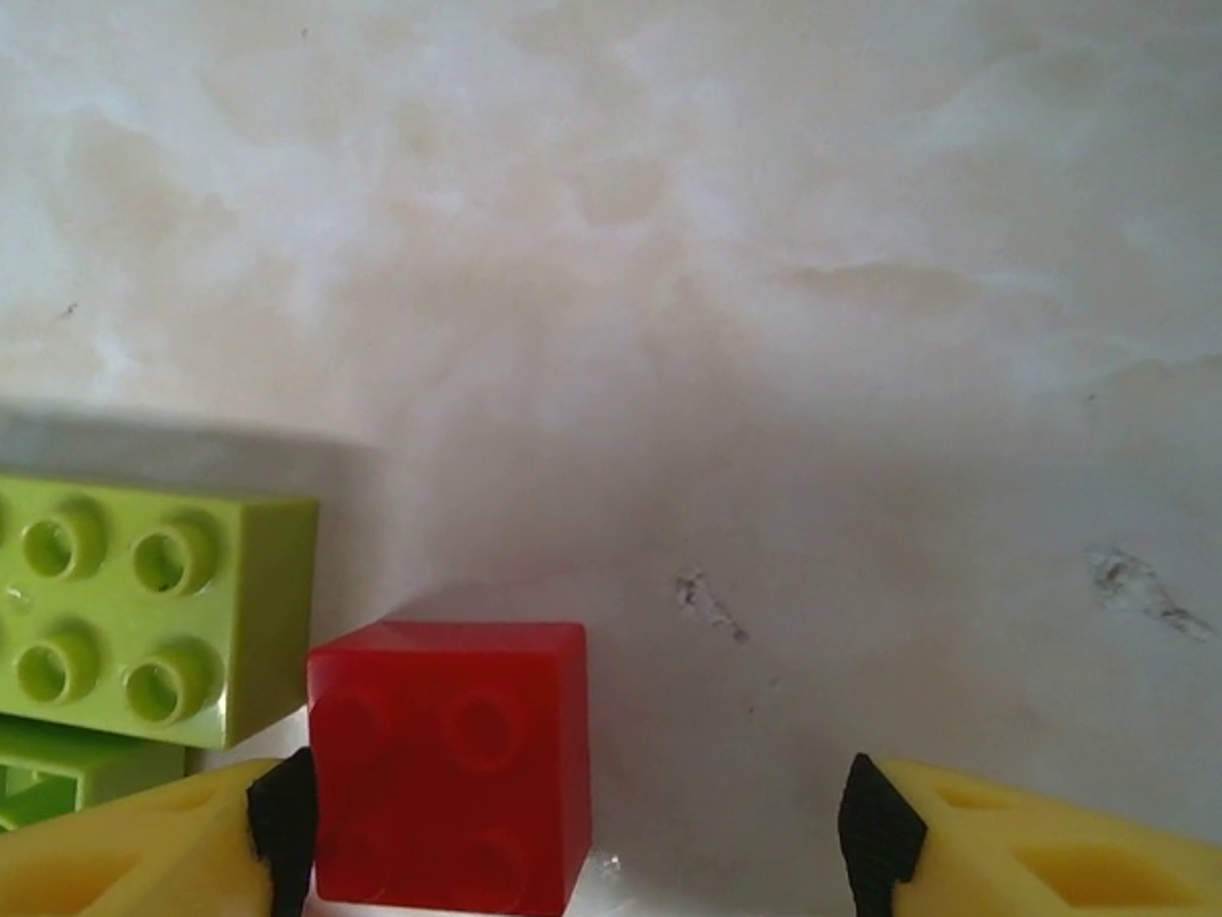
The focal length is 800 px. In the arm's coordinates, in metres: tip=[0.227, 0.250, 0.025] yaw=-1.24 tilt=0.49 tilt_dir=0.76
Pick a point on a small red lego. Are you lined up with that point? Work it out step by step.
Small red lego: pixel (454, 763)
Where the gripper would land: (577, 798)
Error right in the image ≈ -0.014 m
Error up in the image ≈ 0.005 m
Image right, in the arm's axes = (cos(yaw), sin(yaw)) = (cos(-1.24), sin(-1.24)) = (0.325, -0.946)
Image up, in the arm's axes = (-sin(yaw), cos(yaw)) = (0.946, 0.325)
Move = error right × image right + error up × image up = -0.014 × (0.325, -0.946) + 0.005 × (0.946, 0.325) = (0.000, 0.015) m
New position = tip + move = (0.227, 0.250) + (0.000, 0.015) = (0.227, 0.265) m
Length of the move = √(0.000² + 0.015²) = 0.015 m
Lined up (within 0.02 m)? 0.015 < 0.02, so yes
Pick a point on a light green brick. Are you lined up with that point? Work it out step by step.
Light green brick: pixel (116, 600)
Where the gripper would land: (577, 798)
Error right in the image ≈ -0.061 m
Error up in the image ≈ 0.022 m
Image right, in the arm's axes = (cos(yaw), sin(yaw)) = (cos(-1.24), sin(-1.24)) = (0.325, -0.946)
Image up, in the arm's axes = (-sin(yaw), cos(yaw)) = (0.946, 0.325)
Move = error right × image right + error up × image up = -0.061 × (0.325, -0.946) + 0.022 × (0.946, 0.325) = (0.001, 0.065) m
New position = tip + move = (0.227, 0.250) + (0.001, 0.065) = (0.228, 0.315) m
Length of the move = √(0.001² + 0.065²) = 0.065 m
Lined up (within 0.02 m)? 0.065 ≥ 0.02, so no
